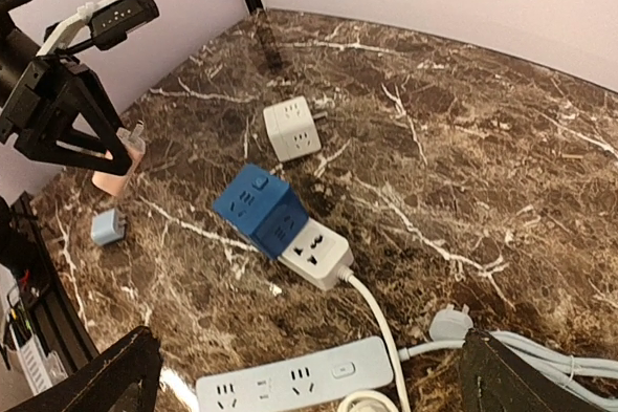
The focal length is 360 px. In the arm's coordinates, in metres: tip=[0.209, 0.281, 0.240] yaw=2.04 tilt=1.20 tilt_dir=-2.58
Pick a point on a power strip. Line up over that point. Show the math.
Power strip: at (325, 375)
Spot straight below the gripper: (366, 406)
Gap right in the image ~ -0.035 m
Gap up in the image ~ 0.030 m
Image right, in the arm's axes = (cos(yaw), sin(yaw)) = (cos(2.04), sin(2.04)) = (-0.452, 0.892)
Image up, in the arm's axes = (-sin(yaw), cos(yaw)) = (-0.892, -0.452)
Move = gap right * image right + gap up * image up = -0.035 * (-0.452, 0.892) + 0.030 * (-0.892, -0.452) = (-0.011, -0.045) m
Target = tip + move = (0.209, 0.281) + (-0.011, -0.045) = (0.198, 0.236) m
Length of the move = sqrt((-0.011)**2 + (-0.045)**2) = 0.046 m
Lined up to begin with (within 0.02 m)? 0.046 >= 0.02, so no
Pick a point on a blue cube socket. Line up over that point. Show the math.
Blue cube socket: at (258, 202)
Spot straight below the gripper: (366, 406)
Gap right in the image ~ -0.079 m
Gap up in the image ~ 0.168 m
Image right, in the arm's axes = (cos(yaw), sin(yaw)) = (cos(2.04), sin(2.04)) = (-0.452, 0.892)
Image up, in the arm's axes = (-sin(yaw), cos(yaw)) = (-0.892, -0.452)
Move = gap right * image right + gap up * image up = -0.079 * (-0.452, 0.892) + 0.168 * (-0.892, -0.452) = (-0.114, -0.146) m
Target = tip + move = (0.209, 0.281) + (-0.114, -0.146) = (0.095, 0.135) m
Length of the move = sqrt((-0.114)**2 + (-0.146)**2) = 0.185 m
Lined up to begin with (within 0.02 m)? 0.185 >= 0.02, so no
